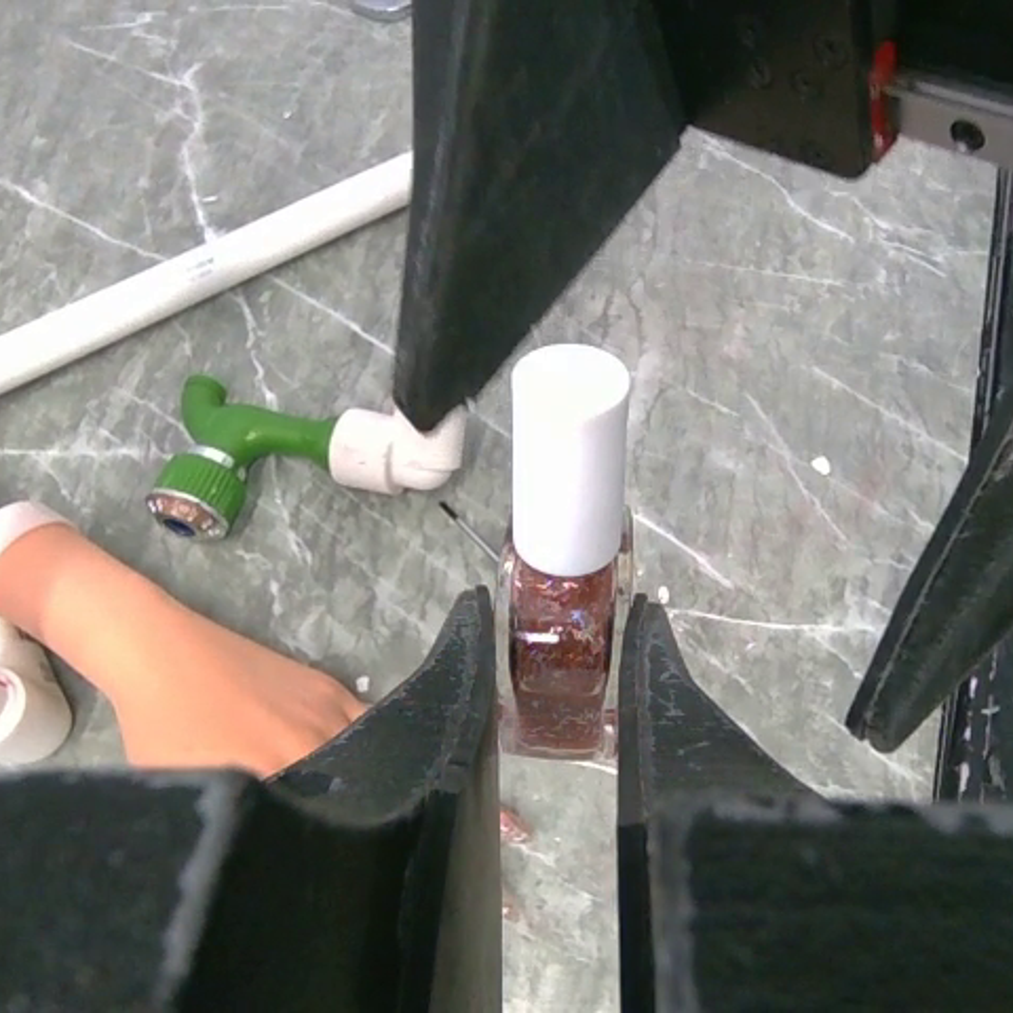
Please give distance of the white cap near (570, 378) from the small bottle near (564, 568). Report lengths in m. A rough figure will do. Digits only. 0.03
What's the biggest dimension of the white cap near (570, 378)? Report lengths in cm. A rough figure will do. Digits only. 3
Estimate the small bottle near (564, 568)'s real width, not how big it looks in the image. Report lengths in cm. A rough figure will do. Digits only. 2
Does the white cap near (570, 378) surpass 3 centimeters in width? No.
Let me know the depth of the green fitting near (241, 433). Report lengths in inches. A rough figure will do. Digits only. 17
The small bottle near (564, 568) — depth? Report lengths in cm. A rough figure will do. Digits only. 13
